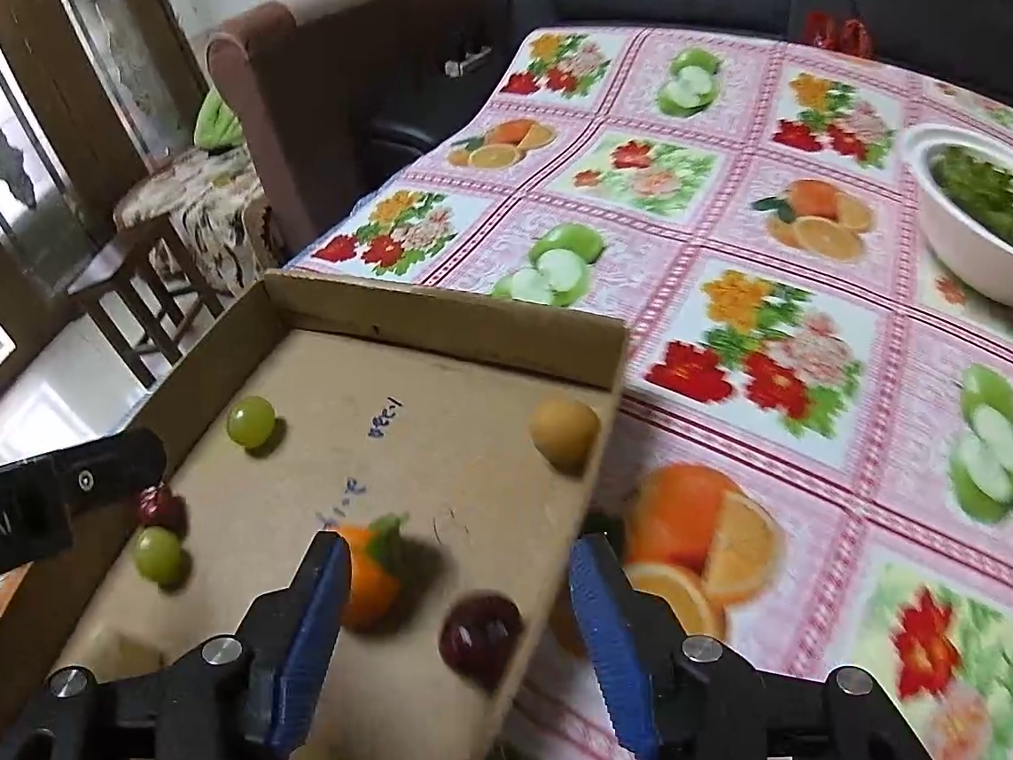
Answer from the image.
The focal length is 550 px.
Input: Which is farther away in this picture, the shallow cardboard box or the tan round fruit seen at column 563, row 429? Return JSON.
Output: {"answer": "shallow cardboard box"}
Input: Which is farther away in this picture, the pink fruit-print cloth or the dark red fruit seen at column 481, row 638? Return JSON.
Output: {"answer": "pink fruit-print cloth"}
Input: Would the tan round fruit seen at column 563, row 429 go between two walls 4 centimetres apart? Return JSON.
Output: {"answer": true}
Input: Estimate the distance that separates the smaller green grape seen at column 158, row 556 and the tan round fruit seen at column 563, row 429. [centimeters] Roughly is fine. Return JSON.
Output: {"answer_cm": 17}
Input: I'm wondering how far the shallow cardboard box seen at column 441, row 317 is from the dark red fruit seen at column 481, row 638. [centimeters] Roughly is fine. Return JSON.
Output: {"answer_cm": 14}
